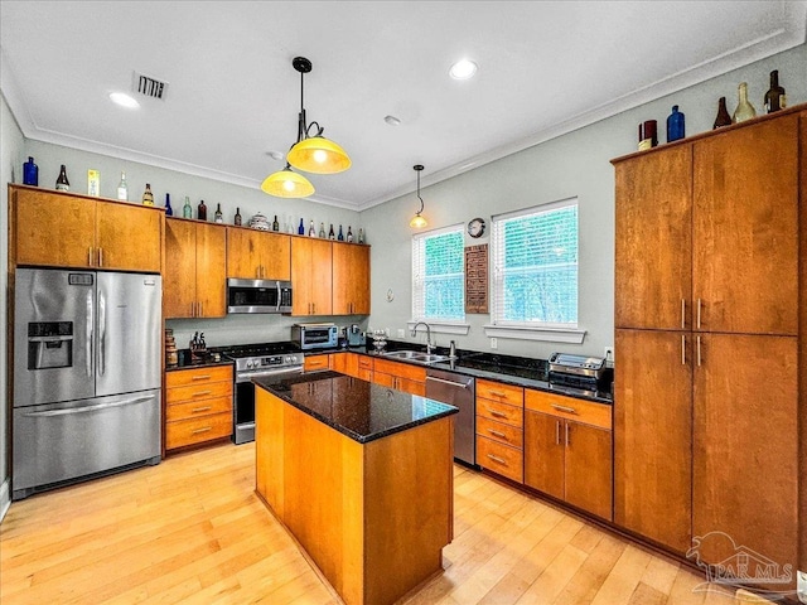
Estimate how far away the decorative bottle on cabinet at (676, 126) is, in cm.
218.0
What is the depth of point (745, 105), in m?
1.964
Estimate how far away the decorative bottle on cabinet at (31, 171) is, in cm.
292.9
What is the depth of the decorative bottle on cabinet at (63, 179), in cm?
311.5
